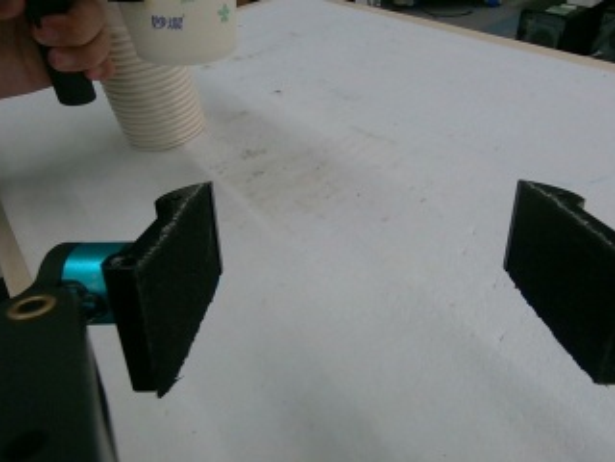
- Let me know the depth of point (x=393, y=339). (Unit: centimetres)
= 20.6
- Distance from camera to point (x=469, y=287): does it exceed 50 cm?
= No
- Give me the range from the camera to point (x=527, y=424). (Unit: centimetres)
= 16.8
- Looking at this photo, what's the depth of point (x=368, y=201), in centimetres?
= 28.6
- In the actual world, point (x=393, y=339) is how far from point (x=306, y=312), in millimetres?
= 48
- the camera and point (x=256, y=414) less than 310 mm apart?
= Yes
